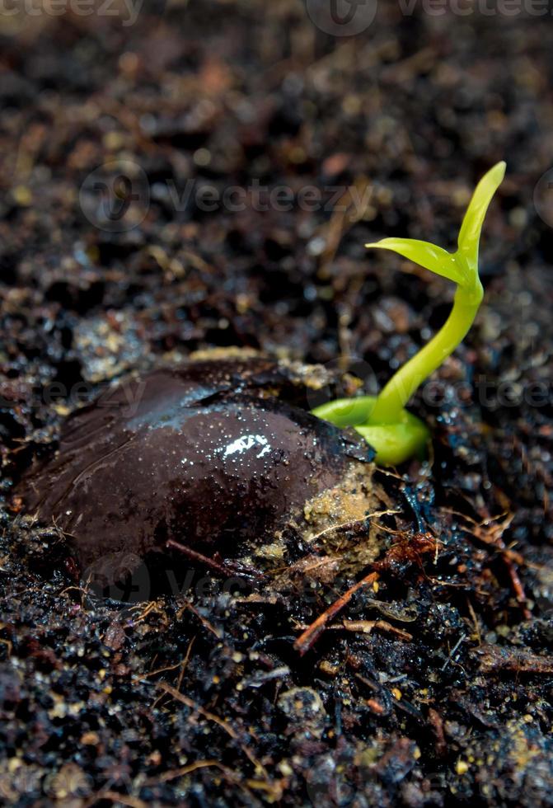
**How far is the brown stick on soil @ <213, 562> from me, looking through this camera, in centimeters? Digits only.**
6.0

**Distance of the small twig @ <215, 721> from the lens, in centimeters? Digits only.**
5.5

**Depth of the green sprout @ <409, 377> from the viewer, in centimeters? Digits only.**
6.5

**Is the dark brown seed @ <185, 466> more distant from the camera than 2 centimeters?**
Yes

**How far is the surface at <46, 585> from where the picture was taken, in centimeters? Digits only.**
6.0

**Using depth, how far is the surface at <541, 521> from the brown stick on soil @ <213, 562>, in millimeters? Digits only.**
24

